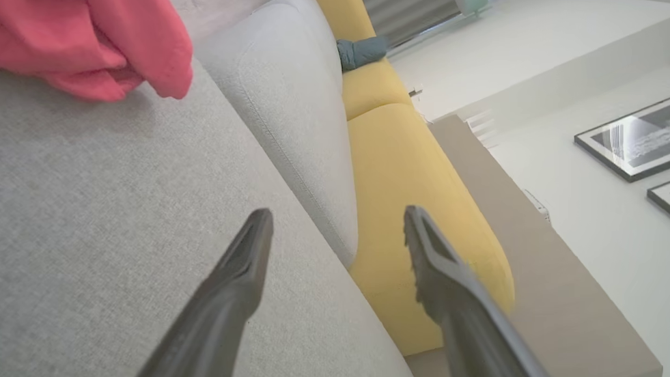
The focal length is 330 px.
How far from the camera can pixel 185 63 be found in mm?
229

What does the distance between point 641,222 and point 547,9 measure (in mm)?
2112

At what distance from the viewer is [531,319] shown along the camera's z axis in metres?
0.898

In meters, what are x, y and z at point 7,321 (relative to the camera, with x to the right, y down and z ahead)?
(-0.136, 0.055, 0.132)

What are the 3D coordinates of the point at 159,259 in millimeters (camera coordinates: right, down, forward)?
(-113, 45, 212)

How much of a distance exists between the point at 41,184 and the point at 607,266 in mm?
1544

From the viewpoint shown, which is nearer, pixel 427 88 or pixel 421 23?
pixel 427 88

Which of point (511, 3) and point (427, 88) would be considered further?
point (511, 3)

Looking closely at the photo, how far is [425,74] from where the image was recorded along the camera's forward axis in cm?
263.4

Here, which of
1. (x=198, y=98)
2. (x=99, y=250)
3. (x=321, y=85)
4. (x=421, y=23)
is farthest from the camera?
(x=421, y=23)

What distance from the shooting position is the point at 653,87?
1.754 meters

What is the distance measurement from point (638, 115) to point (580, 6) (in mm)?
1226

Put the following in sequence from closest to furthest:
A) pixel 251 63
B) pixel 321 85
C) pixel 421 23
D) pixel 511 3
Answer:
pixel 251 63 < pixel 321 85 < pixel 511 3 < pixel 421 23

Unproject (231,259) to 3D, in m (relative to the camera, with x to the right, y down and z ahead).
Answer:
(-0.026, 0.018, 0.085)

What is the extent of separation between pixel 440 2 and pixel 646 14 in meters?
1.942

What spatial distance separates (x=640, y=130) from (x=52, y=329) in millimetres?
2129

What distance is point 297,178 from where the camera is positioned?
673mm

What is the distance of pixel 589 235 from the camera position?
1.293 m

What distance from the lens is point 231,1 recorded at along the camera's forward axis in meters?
1.794

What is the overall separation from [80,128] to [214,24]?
4.863 feet

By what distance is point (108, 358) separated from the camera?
0.163m

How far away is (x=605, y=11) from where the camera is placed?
2.103m

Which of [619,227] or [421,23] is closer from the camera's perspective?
[619,227]
